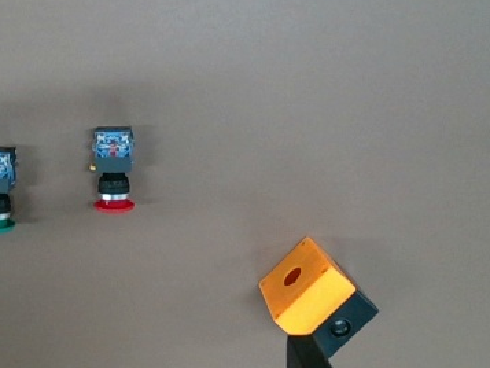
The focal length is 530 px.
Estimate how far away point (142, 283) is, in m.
0.541
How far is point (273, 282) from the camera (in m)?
0.522
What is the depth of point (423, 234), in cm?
53.8
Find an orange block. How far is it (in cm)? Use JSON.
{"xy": [305, 287], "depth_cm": 47.1}
